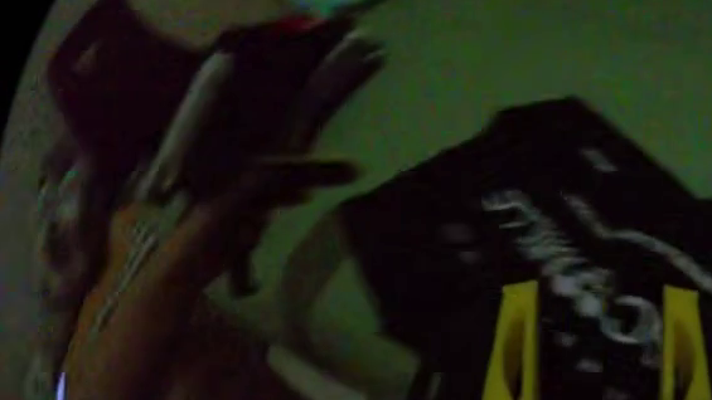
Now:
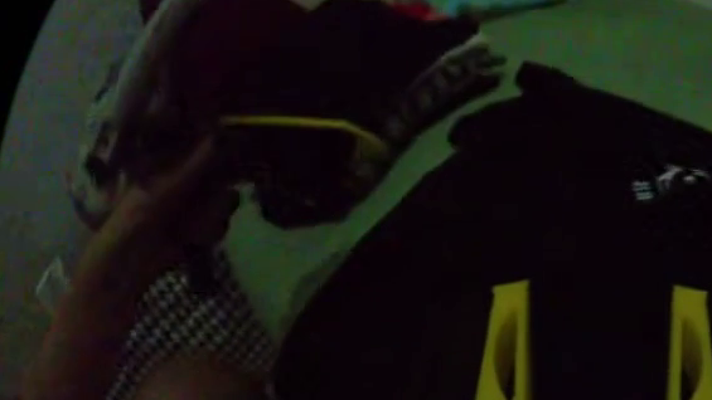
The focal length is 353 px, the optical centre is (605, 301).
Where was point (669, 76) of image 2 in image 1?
[532, 23]
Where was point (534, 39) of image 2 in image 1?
[411, 19]
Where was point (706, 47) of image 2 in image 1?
out of view
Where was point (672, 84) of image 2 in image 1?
[534, 31]
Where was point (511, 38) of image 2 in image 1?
[387, 23]
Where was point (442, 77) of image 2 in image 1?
[332, 73]
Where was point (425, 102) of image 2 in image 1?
[321, 98]
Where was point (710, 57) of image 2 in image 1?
out of view
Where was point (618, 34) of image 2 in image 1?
out of view
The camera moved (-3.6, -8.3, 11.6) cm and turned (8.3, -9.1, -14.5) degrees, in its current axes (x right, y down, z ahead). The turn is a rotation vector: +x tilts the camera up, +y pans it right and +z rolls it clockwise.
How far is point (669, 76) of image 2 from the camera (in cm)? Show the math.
In image 1: (532, 23)
Lens distortion: too large to triangulate
Depth ≈ 63.0 cm
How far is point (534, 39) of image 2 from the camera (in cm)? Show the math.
In image 1: (411, 19)
Lens distortion: too large to triangulate
Depth ≈ 74.6 cm
